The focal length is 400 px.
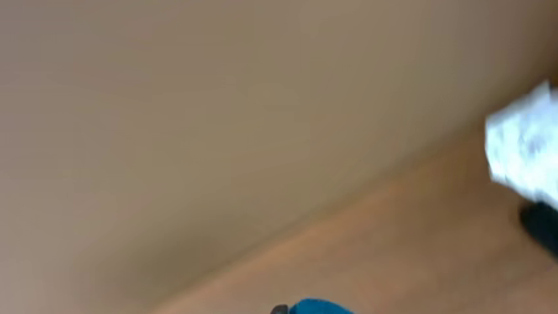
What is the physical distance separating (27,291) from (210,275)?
26.3 cm

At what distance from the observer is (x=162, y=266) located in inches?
24.97

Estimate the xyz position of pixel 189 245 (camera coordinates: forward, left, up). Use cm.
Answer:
(61.7, 13.6, -13.6)

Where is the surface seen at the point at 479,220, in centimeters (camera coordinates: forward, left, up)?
(52.5, -27.4, -8.7)

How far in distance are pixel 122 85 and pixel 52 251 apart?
0.28 meters

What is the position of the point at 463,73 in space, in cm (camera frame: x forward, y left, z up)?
(53.8, -25.3, 11.4)

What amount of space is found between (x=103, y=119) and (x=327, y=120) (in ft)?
0.86

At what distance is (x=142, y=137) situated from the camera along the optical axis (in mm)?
452

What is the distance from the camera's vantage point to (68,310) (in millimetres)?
640

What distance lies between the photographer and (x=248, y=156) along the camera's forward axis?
0.52 metres

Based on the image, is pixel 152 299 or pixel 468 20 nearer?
pixel 468 20

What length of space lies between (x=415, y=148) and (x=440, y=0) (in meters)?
0.24

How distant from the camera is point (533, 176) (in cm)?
50.7

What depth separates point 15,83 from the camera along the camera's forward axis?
0.37 meters

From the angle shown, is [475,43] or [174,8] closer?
[174,8]

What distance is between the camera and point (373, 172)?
63.0 cm

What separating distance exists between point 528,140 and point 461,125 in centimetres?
10.7

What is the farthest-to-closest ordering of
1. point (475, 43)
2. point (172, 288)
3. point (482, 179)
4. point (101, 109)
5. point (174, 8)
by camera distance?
1. point (172, 288)
2. point (482, 179)
3. point (475, 43)
4. point (101, 109)
5. point (174, 8)

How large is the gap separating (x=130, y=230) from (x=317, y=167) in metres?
0.27

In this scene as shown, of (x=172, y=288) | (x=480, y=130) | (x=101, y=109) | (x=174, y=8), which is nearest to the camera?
(x=174, y=8)

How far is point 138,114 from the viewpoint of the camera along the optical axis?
42.9 cm

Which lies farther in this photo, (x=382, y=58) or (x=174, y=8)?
(x=382, y=58)

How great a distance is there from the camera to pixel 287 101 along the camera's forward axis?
47.9 centimetres
